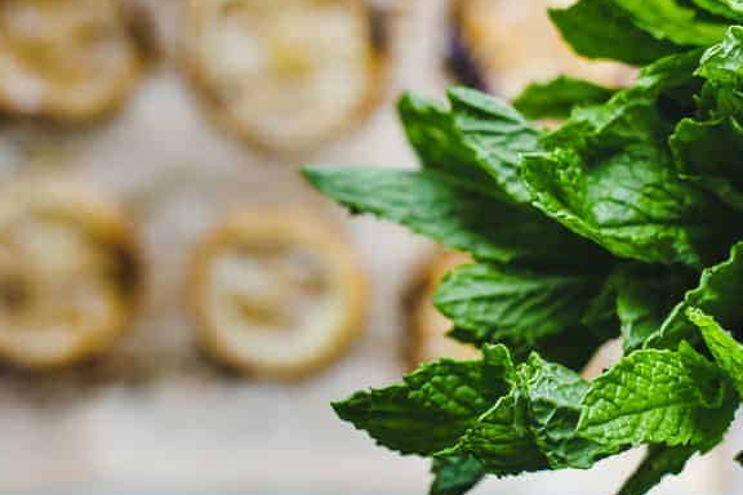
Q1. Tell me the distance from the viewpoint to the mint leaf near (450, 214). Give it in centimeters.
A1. I'd say 34.8 centimetres.

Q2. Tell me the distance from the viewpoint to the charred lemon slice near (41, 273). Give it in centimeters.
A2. 59.9 centimetres from the camera.

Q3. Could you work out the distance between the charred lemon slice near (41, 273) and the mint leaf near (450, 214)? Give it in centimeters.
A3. 28.1 centimetres or so.

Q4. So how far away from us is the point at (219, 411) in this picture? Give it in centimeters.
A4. Looks like 59.5 centimetres.

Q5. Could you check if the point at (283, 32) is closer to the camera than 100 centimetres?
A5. Yes

